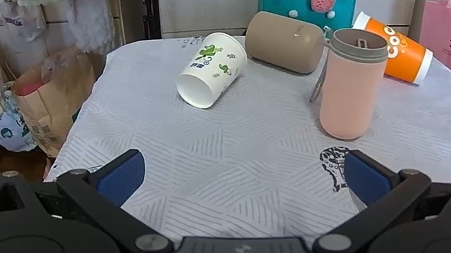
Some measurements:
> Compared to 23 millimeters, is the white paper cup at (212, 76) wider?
yes
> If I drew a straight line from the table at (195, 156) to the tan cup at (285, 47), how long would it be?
About 213 millimeters.
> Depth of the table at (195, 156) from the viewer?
The depth is 310 millimeters.
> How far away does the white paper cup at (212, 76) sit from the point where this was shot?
Depth: 366 millimeters.
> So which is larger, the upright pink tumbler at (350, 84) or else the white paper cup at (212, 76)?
It'd be the upright pink tumbler.
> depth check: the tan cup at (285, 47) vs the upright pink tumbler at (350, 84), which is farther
the tan cup
